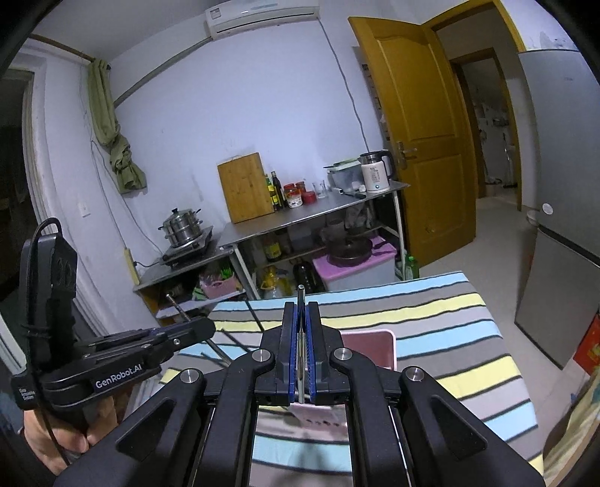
Q: the depth at pixel (455, 309) in cm? Answer in JSON.
A: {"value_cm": 40}
Q: Depth estimate for pixel (290, 121), please. (in cm) Answer in JSON.
A: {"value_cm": 145}
Q: Measure the straight-line distance from pixel (448, 211) to pixel (290, 121). (in cm) Answer in JSON.
A: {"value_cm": 138}
